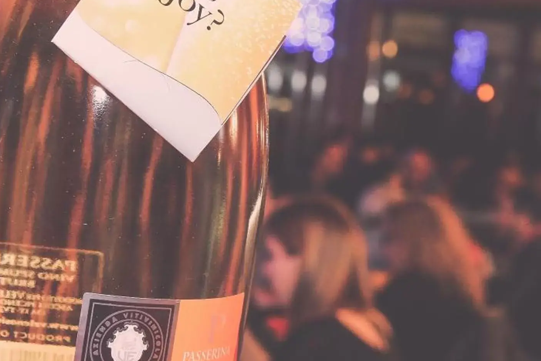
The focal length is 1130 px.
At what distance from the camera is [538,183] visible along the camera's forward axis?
913cm

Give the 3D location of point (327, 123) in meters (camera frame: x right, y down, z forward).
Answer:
(0.54, -0.54, 10.67)

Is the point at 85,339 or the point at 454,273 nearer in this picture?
the point at 85,339

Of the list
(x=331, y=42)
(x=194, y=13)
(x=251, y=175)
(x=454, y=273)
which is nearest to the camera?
(x=194, y=13)

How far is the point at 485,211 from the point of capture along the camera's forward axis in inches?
386

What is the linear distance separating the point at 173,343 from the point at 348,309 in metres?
2.49

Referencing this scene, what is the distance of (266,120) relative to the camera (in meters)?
0.52

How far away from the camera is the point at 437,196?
4.96 meters

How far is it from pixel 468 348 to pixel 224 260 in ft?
10.3

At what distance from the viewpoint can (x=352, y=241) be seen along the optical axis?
9.51ft

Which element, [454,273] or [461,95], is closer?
[454,273]

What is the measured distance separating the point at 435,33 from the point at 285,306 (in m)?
9.70

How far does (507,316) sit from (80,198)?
3.87 metres

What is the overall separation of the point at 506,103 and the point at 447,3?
110 inches

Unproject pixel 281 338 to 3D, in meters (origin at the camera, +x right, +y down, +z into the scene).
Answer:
(0.03, 0.43, 3.12)

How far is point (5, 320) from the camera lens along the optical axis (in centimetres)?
43

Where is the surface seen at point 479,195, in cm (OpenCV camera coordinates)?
(192, 14, 1035)

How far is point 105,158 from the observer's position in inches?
18.0

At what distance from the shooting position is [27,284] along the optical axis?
431 mm

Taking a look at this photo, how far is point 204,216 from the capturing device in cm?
48

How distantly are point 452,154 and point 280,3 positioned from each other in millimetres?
12084

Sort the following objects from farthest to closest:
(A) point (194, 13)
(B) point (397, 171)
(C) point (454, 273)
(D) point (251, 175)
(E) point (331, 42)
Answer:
(E) point (331, 42)
(B) point (397, 171)
(C) point (454, 273)
(D) point (251, 175)
(A) point (194, 13)

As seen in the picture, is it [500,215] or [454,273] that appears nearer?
[454,273]
